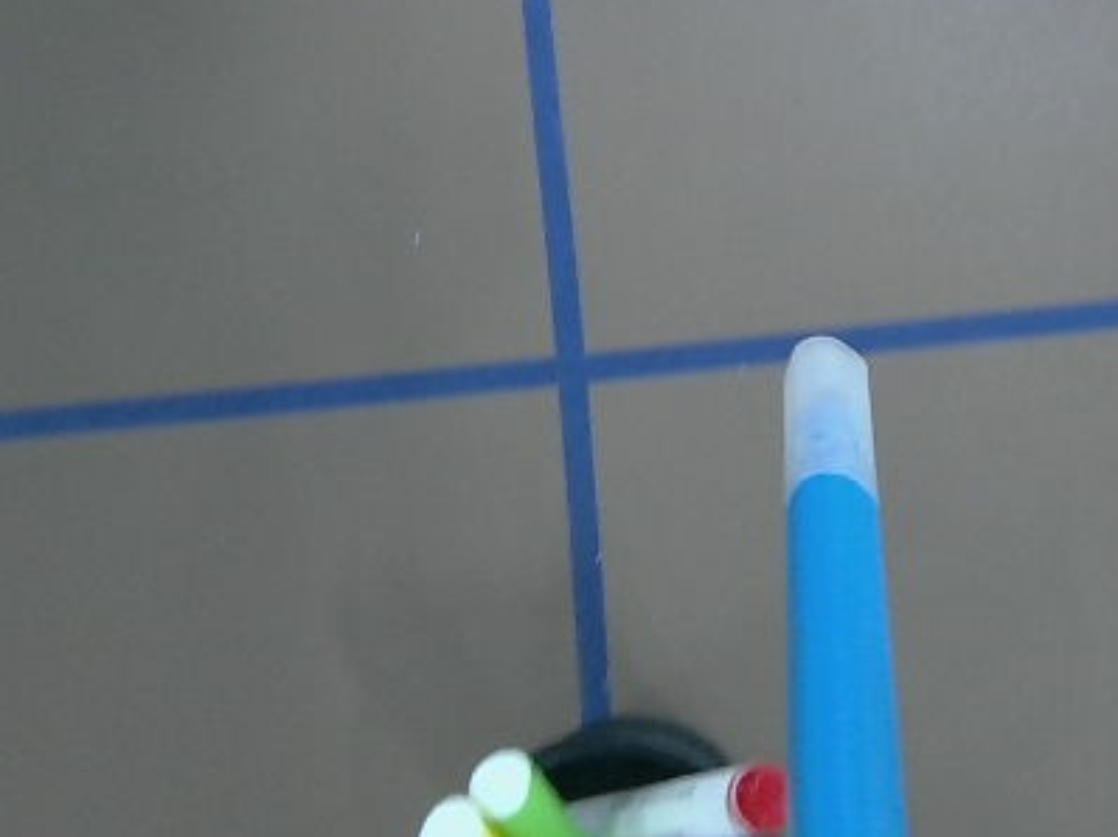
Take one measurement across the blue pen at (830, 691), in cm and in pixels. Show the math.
Real size: about 1.4 cm
Endpoints: (793, 694), (894, 687)
Size in the image = sqrt((894 - 793)^2 + (694 - 687)^2) = 101 px
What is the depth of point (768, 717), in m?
0.422
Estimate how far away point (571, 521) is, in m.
0.432
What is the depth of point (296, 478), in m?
0.432
